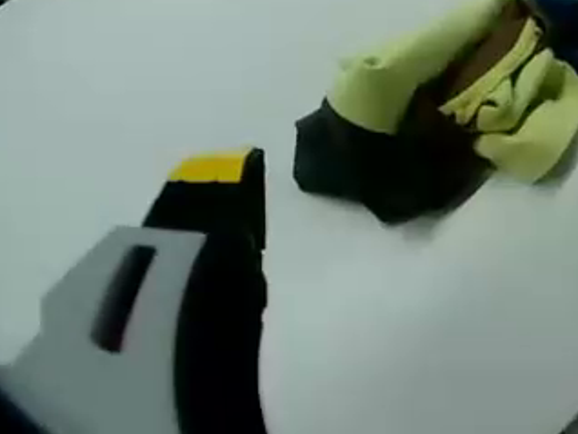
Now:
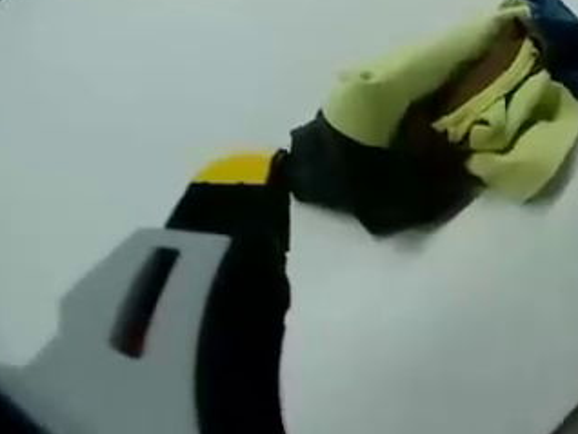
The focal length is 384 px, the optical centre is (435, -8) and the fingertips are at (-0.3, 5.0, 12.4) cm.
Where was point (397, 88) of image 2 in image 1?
[402, 72]
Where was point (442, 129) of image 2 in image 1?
[449, 112]
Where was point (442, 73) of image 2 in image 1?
[447, 56]
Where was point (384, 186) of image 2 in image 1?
[391, 172]
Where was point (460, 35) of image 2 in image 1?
[462, 16]
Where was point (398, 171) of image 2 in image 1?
[405, 157]
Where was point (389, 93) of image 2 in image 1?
[395, 78]
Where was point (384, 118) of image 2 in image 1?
[390, 104]
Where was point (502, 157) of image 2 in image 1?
[510, 137]
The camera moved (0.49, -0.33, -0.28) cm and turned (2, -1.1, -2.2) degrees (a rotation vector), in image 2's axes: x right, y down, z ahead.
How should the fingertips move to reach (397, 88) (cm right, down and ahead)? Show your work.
In image 1: (402, 72)
Lens distortion: small
Without the rotation = (402, 72) rotated by (-2, 1.1, 2.2) degrees = (406, 85)
Shift in x = 406 - 397 = 9 px, too small to triangulate
Estimated depth ≈ 22.1 cm
Right of the camera ≈ -2.3 cm
Down from the camera ≈ 5.7 cm
Offset = (right, down, depth) - fingertips = (-2.3, 5.7, 22.1) - (-0.3, 5.0, 12.4) = (-2.0, 0.7, 9.7) cm
Between the fingers? no
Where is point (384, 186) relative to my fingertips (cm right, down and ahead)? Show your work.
In image 1: (391, 172)
Lens distortion: too large to triangulate
Estimated depth ≈ 20.8 cm
Right of the camera ≈ -3.1 cm
Down from the camera ≈ 11.6 cm
Offset = (right, down, depth) - fingertips = (-3.1, 11.6, 20.8) - (-0.3, 5.0, 12.4) = (-2.8, 6.6, 8.4) cm
Between the fingers? no
